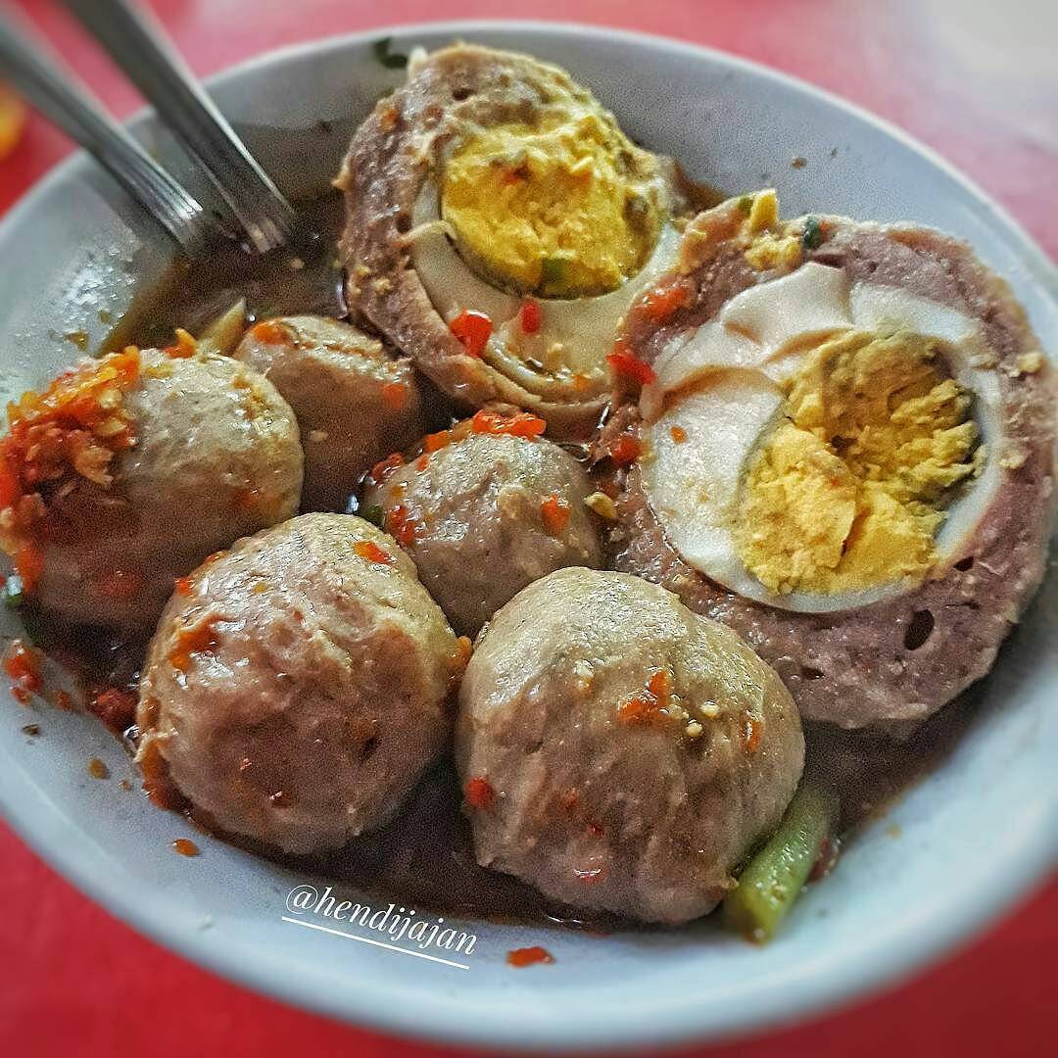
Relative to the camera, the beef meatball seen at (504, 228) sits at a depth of 22 centimetres.
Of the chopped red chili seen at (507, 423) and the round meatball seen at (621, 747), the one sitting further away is the chopped red chili.
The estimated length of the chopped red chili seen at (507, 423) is 1 centimetre.
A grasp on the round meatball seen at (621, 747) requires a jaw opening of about 4 centimetres.
